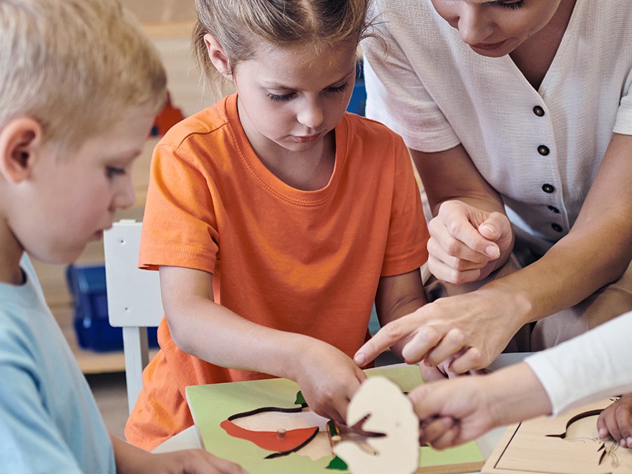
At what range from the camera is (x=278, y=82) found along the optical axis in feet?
4.10

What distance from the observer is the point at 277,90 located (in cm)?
126

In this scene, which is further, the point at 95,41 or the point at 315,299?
the point at 315,299

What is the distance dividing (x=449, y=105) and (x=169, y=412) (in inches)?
21.3

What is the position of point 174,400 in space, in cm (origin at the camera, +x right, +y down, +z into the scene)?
(-16, 18, 133)

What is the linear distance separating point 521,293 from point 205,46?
1.53 feet

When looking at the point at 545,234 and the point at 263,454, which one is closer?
the point at 263,454

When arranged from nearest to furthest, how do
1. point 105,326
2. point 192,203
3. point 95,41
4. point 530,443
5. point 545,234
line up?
point 95,41, point 530,443, point 192,203, point 545,234, point 105,326

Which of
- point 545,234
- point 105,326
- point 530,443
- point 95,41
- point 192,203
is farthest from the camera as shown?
point 105,326

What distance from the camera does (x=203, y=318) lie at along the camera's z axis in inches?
48.3

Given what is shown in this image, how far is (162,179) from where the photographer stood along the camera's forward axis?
1.31m

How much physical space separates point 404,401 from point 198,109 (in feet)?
10.5

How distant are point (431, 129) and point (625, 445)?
0.60 m

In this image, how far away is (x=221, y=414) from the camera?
1.14 meters

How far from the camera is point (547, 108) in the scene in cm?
149

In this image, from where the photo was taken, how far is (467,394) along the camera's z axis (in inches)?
36.4

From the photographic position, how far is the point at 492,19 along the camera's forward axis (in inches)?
50.2

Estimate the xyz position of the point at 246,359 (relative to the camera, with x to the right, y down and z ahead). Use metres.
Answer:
(-0.07, 0.12, 1.19)

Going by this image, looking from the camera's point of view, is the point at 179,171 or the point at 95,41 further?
the point at 179,171

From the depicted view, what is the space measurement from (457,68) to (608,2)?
0.21m

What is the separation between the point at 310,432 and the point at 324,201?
34 centimetres

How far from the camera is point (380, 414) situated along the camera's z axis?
90 centimetres

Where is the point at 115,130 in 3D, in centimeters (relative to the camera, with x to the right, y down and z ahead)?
(-15, -8, 90)
